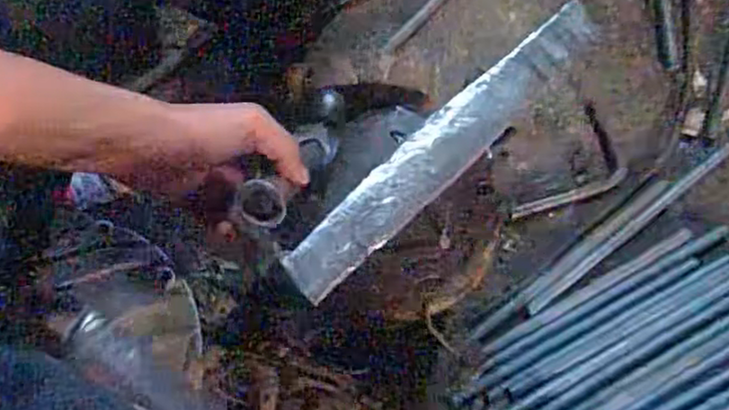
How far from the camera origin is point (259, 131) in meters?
0.407

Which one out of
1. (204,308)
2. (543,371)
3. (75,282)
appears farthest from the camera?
(543,371)

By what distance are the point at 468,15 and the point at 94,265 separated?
633 mm

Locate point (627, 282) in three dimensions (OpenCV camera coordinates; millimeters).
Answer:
(310, 91, 827)

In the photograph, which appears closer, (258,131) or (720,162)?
(258,131)

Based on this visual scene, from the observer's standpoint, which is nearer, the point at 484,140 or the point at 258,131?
the point at 258,131

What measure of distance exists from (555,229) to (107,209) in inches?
23.05

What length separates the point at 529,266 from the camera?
2.707ft

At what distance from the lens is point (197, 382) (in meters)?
0.397

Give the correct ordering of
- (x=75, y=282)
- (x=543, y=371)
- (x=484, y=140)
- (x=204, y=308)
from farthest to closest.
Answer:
(x=543, y=371)
(x=484, y=140)
(x=204, y=308)
(x=75, y=282)

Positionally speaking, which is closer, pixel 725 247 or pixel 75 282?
pixel 75 282

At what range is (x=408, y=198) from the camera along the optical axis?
1.558 feet

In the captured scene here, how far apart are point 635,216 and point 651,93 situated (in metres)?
0.159

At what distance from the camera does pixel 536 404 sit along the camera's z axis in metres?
0.775

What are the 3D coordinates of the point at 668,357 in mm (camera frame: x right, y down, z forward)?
(344, 173, 803)

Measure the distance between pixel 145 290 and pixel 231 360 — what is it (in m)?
0.068

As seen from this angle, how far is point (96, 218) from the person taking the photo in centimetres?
38.8

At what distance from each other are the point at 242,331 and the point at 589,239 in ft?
1.771

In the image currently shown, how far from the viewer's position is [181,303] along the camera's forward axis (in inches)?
16.06

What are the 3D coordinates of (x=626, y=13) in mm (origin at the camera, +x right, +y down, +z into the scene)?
(337, -249, 889)

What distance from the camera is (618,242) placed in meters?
0.836

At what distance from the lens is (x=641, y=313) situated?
2.684ft

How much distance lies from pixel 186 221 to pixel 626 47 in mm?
673
